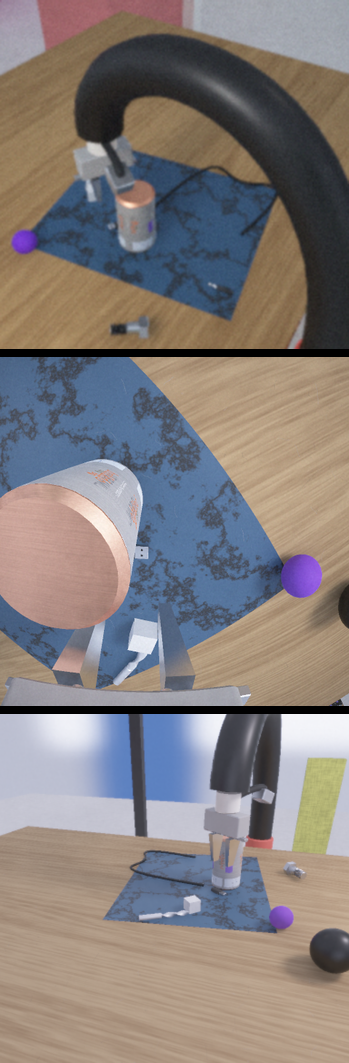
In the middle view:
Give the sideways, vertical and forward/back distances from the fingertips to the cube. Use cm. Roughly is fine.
Right: 1 cm / down: 8 cm / forward: 5 cm.
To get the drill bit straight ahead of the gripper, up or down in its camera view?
Down.
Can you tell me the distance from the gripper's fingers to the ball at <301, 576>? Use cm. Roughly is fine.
15 cm.
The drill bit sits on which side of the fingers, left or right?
Left.
